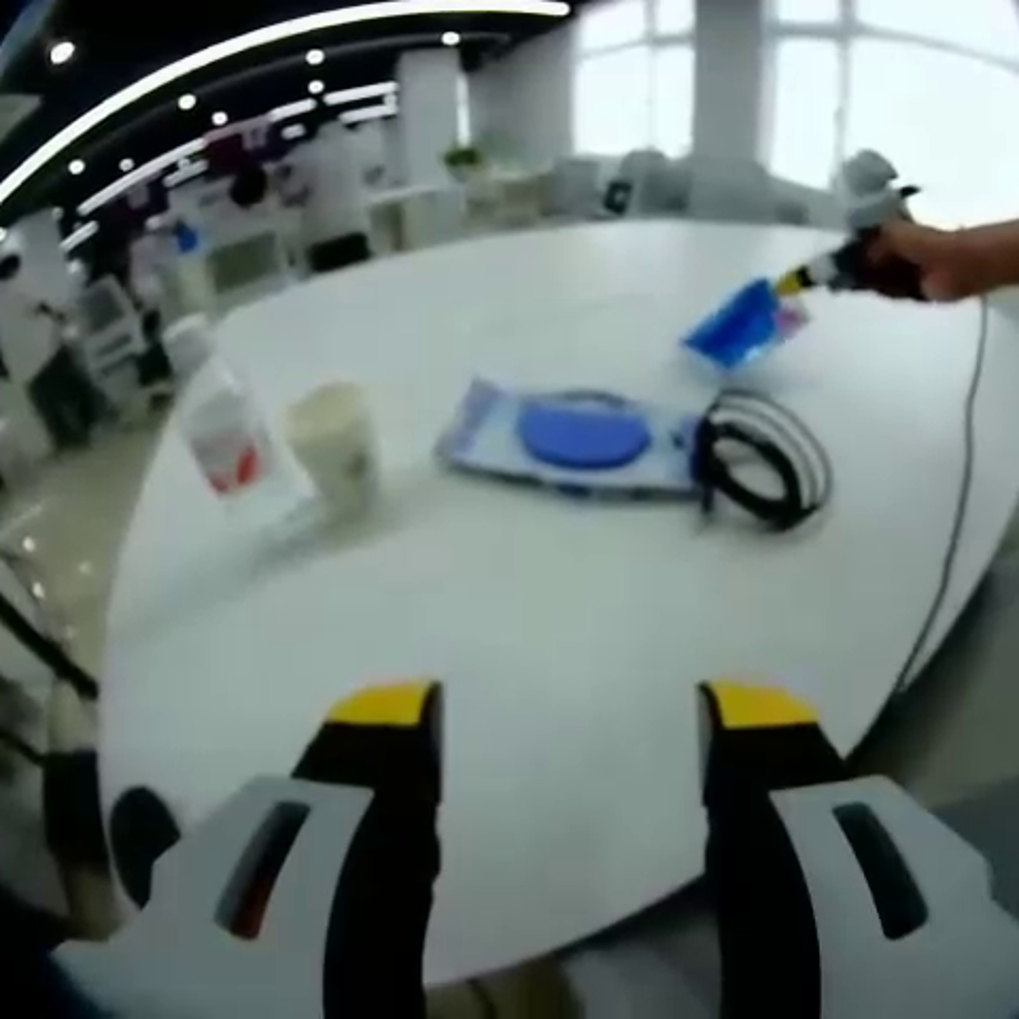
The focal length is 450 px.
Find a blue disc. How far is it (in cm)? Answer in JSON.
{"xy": [582, 436], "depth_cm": 36.0}
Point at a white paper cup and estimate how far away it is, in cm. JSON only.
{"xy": [327, 425], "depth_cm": 26.8}
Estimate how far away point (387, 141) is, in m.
3.735
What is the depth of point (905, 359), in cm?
54.1
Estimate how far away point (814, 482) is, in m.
0.333
